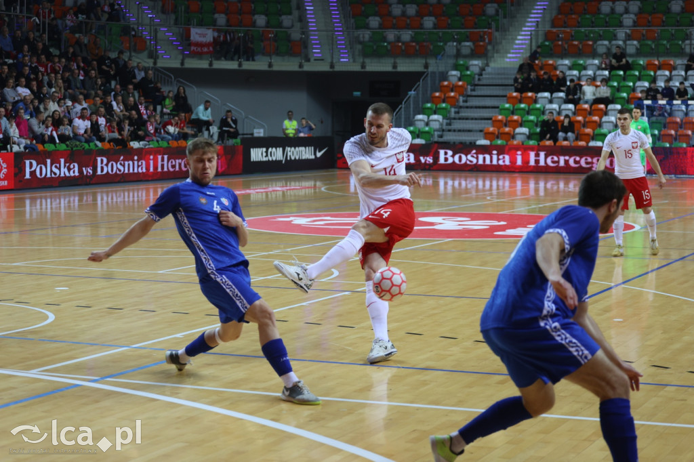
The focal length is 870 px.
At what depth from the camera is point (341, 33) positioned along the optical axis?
34.7 meters

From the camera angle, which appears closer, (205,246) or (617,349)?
(205,246)

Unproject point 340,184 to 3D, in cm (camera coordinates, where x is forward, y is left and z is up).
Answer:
(2538, 19, 135)

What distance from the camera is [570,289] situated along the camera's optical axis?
364cm

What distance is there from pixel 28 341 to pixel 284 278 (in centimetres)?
370

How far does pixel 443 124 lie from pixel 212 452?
27941mm

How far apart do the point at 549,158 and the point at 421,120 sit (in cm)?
538

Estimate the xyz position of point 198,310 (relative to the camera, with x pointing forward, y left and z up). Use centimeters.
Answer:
(827, 141, -76)

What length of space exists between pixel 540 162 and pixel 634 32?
748cm

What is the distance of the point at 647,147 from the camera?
480 inches

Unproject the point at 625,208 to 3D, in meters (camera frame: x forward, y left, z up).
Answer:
(13.70, -4.39, 0.35)

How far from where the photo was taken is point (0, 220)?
51.6 ft

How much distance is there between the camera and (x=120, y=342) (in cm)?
703

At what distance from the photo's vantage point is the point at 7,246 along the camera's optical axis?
12.7m

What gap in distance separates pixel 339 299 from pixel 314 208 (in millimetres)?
9521

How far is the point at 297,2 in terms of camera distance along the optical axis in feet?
118

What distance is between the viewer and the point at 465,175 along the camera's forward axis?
28.2 m

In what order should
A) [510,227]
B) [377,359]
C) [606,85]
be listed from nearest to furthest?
[377,359] < [510,227] < [606,85]

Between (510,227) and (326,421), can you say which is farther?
(510,227)

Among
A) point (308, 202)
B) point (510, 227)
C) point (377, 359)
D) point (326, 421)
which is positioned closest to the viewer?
point (326, 421)

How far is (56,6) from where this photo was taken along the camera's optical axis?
2911cm

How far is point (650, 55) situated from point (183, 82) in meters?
17.4
